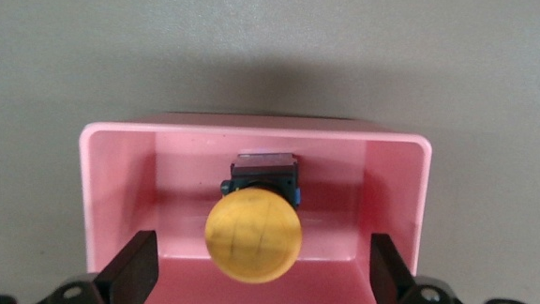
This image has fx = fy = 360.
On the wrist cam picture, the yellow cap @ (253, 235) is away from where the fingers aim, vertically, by 1.5 cm up.
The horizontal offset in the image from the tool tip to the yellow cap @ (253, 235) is 0.4 cm to the left.
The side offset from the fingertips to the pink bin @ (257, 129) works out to 0.3 cm to the left.
